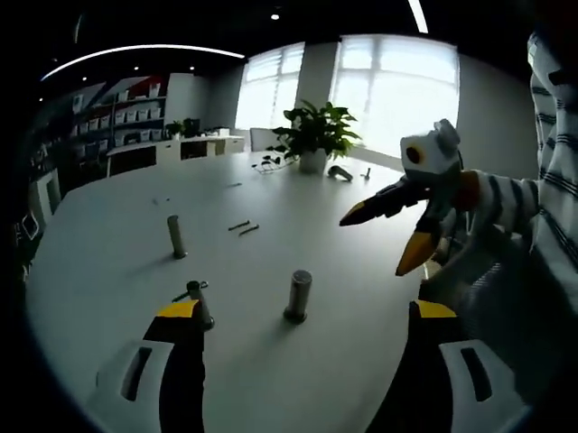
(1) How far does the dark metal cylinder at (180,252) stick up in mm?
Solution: It stands 65 millimeters high.
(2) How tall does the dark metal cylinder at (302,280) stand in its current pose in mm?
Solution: It stands 63 millimeters high.
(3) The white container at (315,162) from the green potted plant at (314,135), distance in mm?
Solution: approx 131 millimeters
